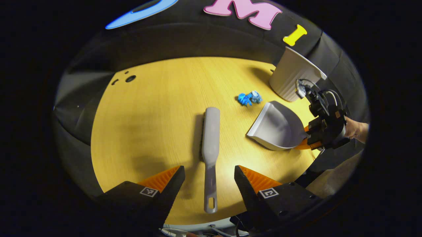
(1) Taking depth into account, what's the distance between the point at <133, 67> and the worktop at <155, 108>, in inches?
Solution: 14
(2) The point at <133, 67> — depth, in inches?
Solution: 14
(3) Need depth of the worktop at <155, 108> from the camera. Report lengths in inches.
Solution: 11
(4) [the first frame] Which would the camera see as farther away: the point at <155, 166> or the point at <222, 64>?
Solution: point at <222, 64>
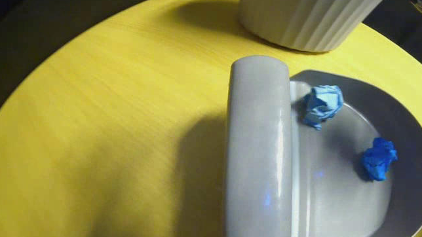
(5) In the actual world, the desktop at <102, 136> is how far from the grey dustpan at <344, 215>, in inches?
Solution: 11
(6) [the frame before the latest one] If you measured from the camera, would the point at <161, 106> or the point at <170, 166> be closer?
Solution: point at <170, 166>
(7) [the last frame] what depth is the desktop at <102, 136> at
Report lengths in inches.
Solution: 8
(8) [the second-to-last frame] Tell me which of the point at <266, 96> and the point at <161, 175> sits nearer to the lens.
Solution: point at <161, 175>
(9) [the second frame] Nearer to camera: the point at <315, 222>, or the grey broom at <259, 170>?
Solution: grey broom at <259, 170>
